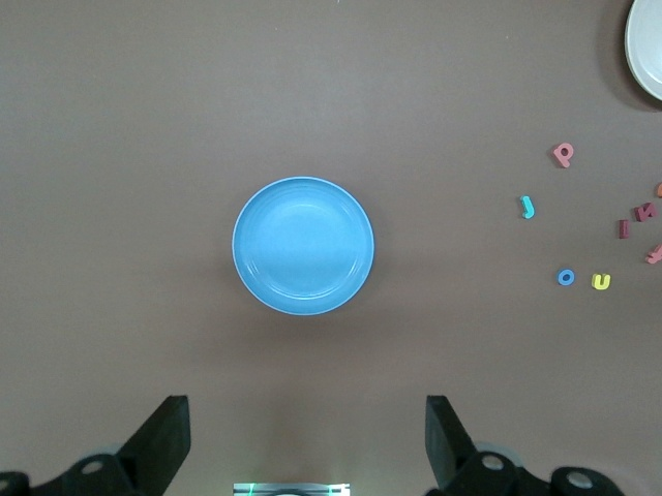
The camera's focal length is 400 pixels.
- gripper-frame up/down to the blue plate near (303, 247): up 0.033 m
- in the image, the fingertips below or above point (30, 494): above
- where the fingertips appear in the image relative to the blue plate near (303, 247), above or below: below
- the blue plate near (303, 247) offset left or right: left 0.035 m
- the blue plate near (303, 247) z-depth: 0.579 m
